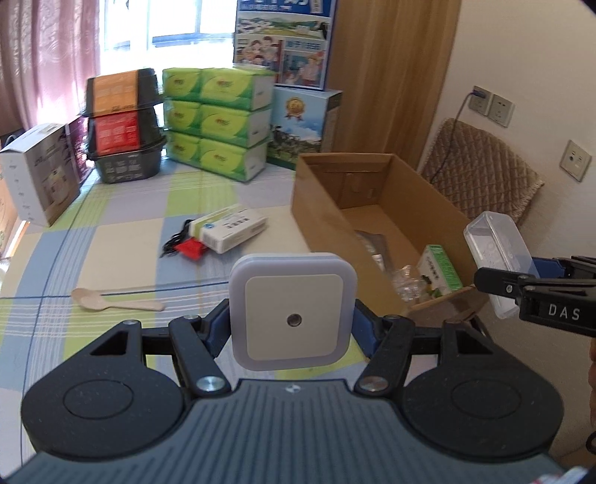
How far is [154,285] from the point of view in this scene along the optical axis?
1.236 feet

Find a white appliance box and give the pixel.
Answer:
(41, 175)

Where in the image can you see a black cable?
(175, 242)

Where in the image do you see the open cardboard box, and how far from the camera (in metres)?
[335, 223], 0.357 metres

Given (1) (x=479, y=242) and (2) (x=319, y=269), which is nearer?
(2) (x=319, y=269)

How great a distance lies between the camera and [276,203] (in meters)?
0.568

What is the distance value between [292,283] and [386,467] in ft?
0.305

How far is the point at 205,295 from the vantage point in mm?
379

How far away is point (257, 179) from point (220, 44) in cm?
130.5

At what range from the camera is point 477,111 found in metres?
0.691

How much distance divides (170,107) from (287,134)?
11.64 inches

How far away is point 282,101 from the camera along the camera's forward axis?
0.581 m

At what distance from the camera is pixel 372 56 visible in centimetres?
66.2

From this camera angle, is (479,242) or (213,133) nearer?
(479,242)

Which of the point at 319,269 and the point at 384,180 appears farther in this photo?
the point at 384,180

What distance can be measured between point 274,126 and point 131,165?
349mm

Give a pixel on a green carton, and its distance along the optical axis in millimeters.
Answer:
(440, 268), 390 millimeters

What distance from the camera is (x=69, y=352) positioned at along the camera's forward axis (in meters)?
0.261

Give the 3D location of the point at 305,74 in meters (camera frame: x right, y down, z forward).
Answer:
(0.029, -0.372, 0.559)

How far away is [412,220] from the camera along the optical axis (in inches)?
19.77

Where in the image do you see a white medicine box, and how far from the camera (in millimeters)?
(229, 227), 432 millimeters

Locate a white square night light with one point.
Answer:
[291, 311]

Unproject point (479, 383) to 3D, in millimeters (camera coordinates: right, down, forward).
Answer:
(47, 37, 51)
